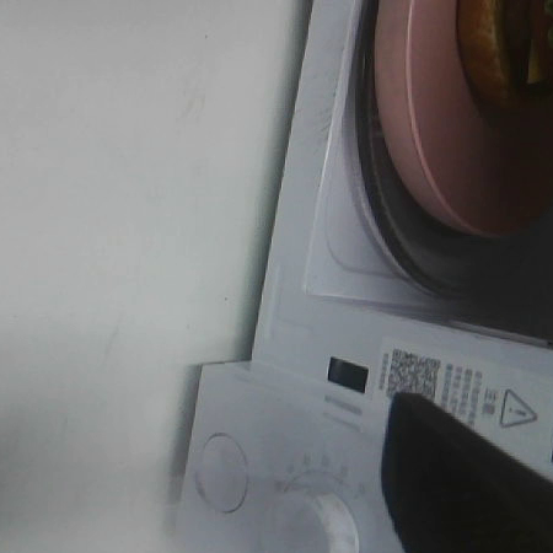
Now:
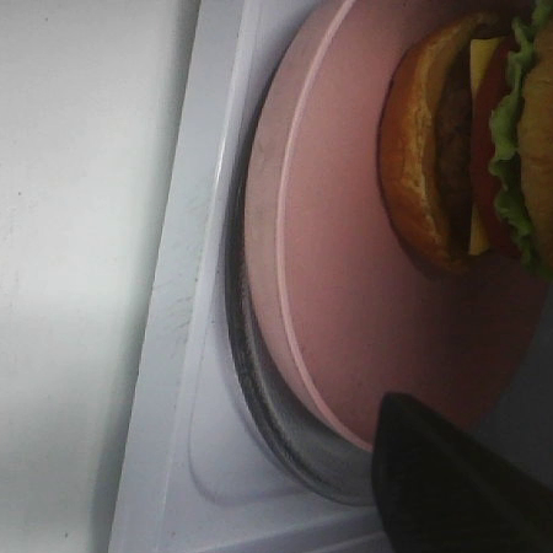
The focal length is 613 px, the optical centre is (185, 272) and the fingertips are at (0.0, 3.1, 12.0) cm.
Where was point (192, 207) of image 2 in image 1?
[329, 45]
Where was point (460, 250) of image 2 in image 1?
[518, 88]
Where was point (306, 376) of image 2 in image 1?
[422, 154]
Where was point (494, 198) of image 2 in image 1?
[548, 31]
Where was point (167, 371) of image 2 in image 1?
[310, 164]
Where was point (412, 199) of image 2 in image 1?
[485, 45]
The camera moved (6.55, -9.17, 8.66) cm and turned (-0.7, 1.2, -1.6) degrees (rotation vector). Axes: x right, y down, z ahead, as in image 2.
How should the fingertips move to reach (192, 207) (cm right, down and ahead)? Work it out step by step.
Match in image 1: (329, 45)
Lens distortion: small
Without the rotation = (329, 45) rotated by (0.7, -1.2, 1.6) degrees = (323, 41)
Parallax in y = 41 − 207 = -166 px
Pixels from centre = 41 − 272 = -231 px
Depth = (focal length × move down − pixels from centre × move ahead) ÷ parallax = (613 × (-9.17) − (-231) × 8.66) ÷ (-166) = (-5621.21 − (-2000.46)) ÷ (-166) = -3620.75 ÷ (-166) = 21.8 cm
Right of the camera = (x − centre x) × depth ÷ focal length = (192 − 185) × 21.8 ÷ 613 = 0.2 cm
Down from the camera = (y − centre y) × depth ÷ focal length = (207 − 272) × 21.8 ÷ 613 = -2.3 cm
Offset = (right, down, depth) − fingertips = (0.2, -2.3, 21.8) − (0.0, 3.1, 12.0) = (0.2, -5.4, 9.8) cm
Between the fingers? no
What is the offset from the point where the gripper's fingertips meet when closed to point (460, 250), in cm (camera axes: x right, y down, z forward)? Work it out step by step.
Match in image 1: (518, 88)
Lens distortion: small
Without the rotation = (518, 88) rotated by (0.7, -1.2, 1.6) degrees = (508, 91)
Parallax in y = 91 − 250 = -159 px
Pixels from centre = 91 − 272 = -181 px
Depth = (focal length × move down − pixels from centre × move ahead) ÷ parallax = (613 × (-9.17) − (-181) × 8.66) ÷ (-159) = (-5621.21 − (-1567.46)) ÷ (-159) = -4053.75 ÷ (-159) = 25.5 cm
Right of the camera = (x − centre x) × depth ÷ focal length = (460 − 185) × 25.5 ÷ 613 = 11.4 cm
Down from the camera = (y − centre y) × depth ÷ focal length = (250 − 272) × 25.5 ÷ 613 = -0.9 cm
Offset = (right, down, depth) − fingertips = (11.4, -0.9, 25.5) − (0.0, 3.1, 12.0) = (11.4, -4.0, 13.5) cm
Between the fingers? no
